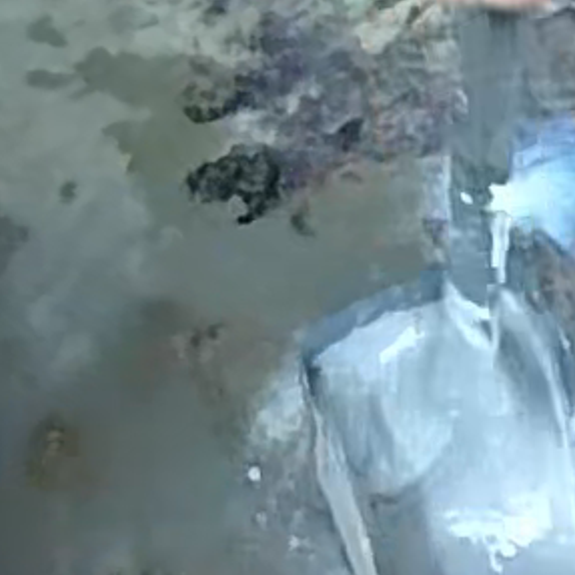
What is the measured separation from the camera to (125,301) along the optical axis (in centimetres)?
67.0

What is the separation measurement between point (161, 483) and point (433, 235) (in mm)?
190

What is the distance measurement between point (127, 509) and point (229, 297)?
118 millimetres

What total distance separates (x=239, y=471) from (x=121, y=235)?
5.69 inches

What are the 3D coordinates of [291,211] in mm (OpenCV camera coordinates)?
(2, -41, 683)

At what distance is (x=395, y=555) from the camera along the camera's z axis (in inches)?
20.78

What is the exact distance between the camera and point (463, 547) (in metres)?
0.520

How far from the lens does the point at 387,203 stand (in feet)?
2.233

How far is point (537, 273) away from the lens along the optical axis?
66.0 cm

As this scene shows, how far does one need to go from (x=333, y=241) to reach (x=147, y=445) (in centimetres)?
14.3

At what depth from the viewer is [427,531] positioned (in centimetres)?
52.6

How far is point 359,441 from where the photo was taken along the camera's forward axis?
1.784ft

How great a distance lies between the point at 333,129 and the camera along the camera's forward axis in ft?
2.314

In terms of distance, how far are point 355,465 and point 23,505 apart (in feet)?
0.578

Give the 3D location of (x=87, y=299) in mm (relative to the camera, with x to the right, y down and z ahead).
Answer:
(-104, 5, 673)

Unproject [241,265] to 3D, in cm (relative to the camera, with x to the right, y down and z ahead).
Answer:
(-2.4, -1.2, 67.3)

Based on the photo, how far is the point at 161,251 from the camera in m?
0.677

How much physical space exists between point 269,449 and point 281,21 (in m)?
0.259
